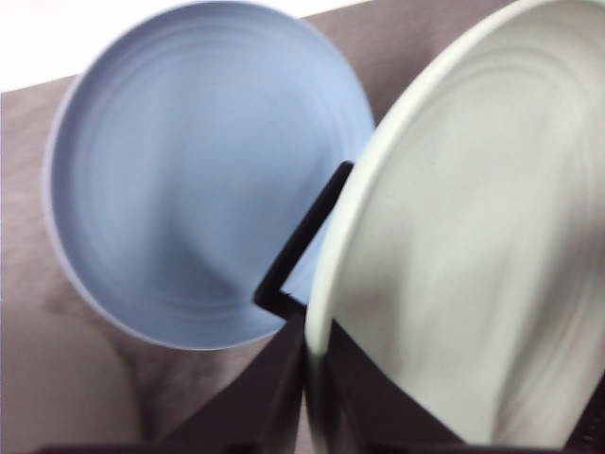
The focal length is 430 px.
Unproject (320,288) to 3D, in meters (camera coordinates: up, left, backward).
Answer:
(-0.014, -0.002, -0.093)

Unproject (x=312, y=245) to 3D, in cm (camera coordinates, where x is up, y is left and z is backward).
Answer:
(-1.4, -0.1, -29.8)

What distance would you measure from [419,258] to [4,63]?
0.720 m

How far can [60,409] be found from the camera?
0.261 meters

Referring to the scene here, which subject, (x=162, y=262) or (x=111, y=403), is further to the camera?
(x=111, y=403)

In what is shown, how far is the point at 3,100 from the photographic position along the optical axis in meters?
0.685

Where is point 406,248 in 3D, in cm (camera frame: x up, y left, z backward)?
(-0.7, -3.1, -13.7)

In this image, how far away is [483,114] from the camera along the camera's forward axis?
138mm

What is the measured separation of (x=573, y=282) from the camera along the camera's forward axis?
0.191 meters

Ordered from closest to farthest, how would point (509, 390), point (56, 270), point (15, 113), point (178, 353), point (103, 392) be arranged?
point (509, 390), point (103, 392), point (178, 353), point (56, 270), point (15, 113)

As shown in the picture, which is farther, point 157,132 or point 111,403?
point 111,403

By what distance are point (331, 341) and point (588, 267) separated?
0.158 metres

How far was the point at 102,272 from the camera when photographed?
0.737 ft

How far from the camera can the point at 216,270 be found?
0.278m

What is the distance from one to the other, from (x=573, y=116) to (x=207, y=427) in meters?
0.165

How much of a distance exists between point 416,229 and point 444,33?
0.295 metres

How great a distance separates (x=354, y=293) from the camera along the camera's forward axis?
4.93 inches

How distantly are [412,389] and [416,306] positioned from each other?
2.9 centimetres

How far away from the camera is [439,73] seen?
9.7 cm

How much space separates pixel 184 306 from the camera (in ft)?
0.854

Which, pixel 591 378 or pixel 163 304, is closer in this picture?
pixel 591 378

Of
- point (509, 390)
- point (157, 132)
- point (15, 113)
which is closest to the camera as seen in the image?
point (509, 390)
